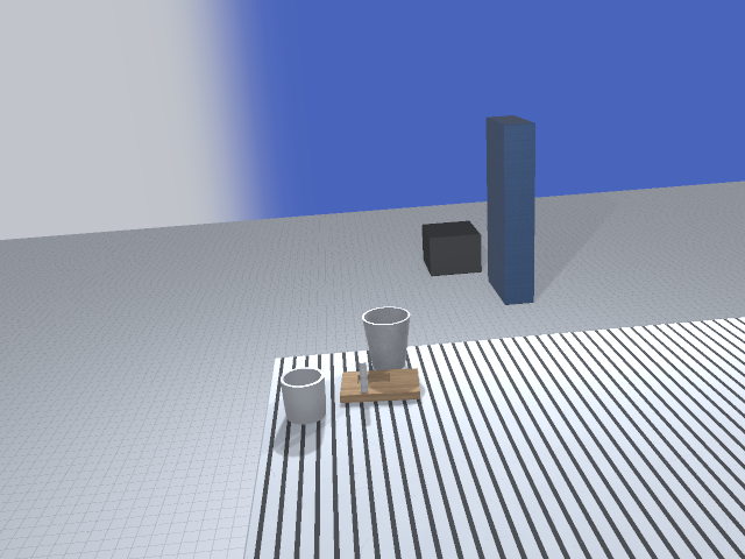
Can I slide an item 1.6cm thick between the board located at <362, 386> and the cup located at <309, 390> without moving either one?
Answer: Yes.
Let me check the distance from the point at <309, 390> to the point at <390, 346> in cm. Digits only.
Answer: 18.9
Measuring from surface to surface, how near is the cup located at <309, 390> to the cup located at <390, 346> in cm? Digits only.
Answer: 12.8
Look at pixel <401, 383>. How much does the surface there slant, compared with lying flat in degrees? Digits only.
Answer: 0
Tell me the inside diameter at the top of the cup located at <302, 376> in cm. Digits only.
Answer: 5.6
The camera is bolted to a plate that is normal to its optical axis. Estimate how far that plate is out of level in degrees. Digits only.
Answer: 71
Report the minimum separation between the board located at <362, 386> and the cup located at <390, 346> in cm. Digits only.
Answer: 1.5
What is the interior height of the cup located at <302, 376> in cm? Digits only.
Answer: 5.7
